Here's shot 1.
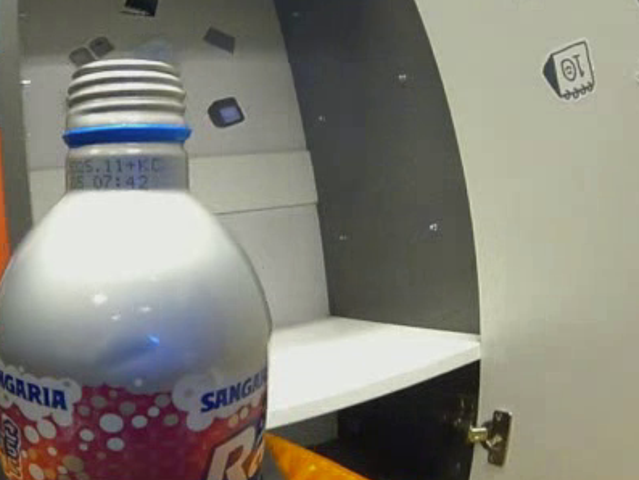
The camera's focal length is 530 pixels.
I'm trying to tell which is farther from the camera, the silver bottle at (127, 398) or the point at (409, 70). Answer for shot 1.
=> The point at (409, 70)
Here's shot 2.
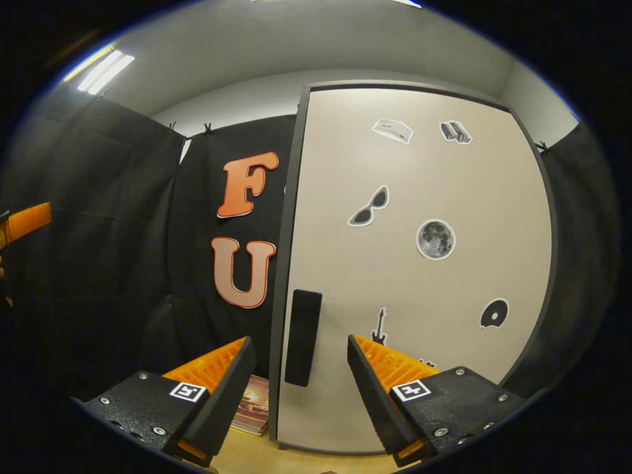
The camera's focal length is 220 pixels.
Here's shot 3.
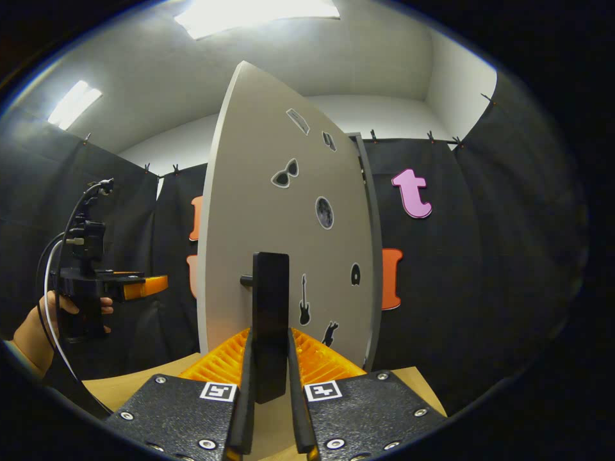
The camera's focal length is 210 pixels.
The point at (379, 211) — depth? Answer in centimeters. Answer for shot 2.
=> 23.7 centimeters
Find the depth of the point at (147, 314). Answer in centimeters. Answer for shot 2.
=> 52.8 centimeters
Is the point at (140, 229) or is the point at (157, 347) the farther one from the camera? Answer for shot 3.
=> The point at (140, 229)
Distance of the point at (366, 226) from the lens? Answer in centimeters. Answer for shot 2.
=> 24.0 centimeters
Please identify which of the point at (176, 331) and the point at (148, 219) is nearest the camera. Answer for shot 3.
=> The point at (176, 331)
